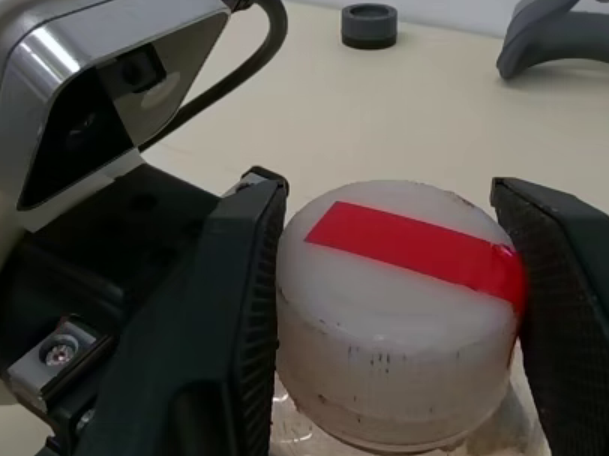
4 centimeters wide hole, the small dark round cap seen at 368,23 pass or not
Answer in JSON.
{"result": false}
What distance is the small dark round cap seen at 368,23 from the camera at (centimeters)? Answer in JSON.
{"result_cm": 62.8}
